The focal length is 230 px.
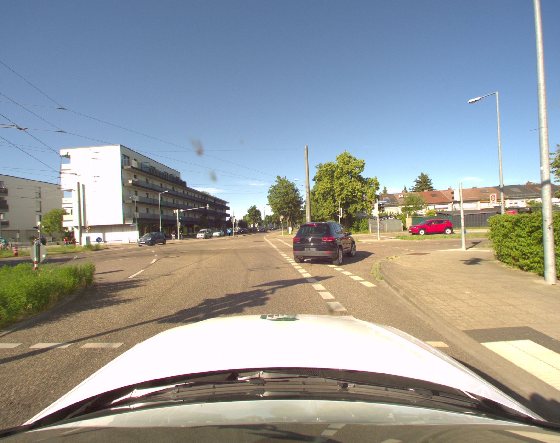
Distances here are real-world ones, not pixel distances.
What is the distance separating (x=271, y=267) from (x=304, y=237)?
1600 mm

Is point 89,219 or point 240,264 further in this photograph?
point 89,219

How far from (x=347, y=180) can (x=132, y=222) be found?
3504 cm

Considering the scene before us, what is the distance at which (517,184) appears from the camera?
2011 inches

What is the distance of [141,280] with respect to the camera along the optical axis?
6.76m

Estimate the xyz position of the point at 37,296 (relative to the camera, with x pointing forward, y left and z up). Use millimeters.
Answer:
(4019, 4300, -1308)

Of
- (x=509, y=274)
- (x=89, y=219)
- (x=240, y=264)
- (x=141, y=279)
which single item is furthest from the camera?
(x=89, y=219)

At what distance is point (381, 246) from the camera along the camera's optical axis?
14.8 metres

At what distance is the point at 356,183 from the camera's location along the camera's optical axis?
29.4 metres

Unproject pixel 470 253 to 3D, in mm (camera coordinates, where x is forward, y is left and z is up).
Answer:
(10211, -8270, -1347)

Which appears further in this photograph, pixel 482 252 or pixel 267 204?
pixel 267 204

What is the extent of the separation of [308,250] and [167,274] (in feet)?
16.0

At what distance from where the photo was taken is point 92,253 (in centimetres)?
1895

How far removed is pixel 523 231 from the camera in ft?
19.4

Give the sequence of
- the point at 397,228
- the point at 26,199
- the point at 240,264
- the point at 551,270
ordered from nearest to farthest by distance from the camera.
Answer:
the point at 551,270 < the point at 240,264 < the point at 397,228 < the point at 26,199

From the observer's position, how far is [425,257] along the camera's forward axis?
9018 millimetres

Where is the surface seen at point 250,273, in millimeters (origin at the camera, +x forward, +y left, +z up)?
(7458, 947, -1667)

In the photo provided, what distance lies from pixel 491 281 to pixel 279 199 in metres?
45.3

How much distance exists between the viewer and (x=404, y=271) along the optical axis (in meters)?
6.66

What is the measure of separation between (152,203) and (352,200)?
36744 millimetres

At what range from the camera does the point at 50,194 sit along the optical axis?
1991 inches

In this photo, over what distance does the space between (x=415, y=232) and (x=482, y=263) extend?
1902 cm

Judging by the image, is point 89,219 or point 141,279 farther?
point 89,219
